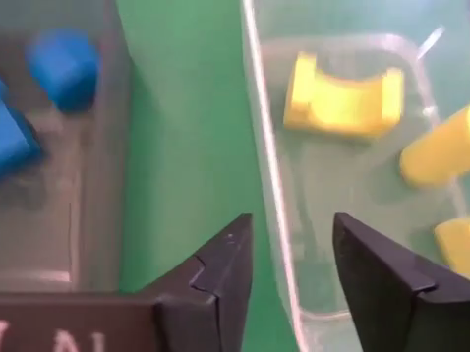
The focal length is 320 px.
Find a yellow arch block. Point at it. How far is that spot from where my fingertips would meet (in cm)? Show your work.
Where the fingertips would meet: pixel (292, 233), depth: about 11.0 cm
Yellow arch block: pixel (351, 107), depth: about 19.0 cm
Ahead = object depth - fingertip depth = 19.0 - 11.0 = 8.0 cm
Right of the fingertips: about 4.3 cm
Down from the fingertips: about -6.1 cm
Distance = sqrt(ahead^2 + right^2 + down^2) = sqrt(8.0^2 + 4.3^2 + (-6.1)^2) = 10.9 cm
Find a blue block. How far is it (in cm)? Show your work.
Location: (62, 56)
Edge pixels: (62, 30), (62, 110)
Size in pixels = 110 - 30 = 80 px
Real size: about 4.3 cm
Depth = focal length * real size / size in pixels = 320 * 4.3 / 80 = 17.2 cm
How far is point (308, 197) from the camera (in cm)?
18.8
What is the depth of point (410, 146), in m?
0.194
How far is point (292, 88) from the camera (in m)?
0.180
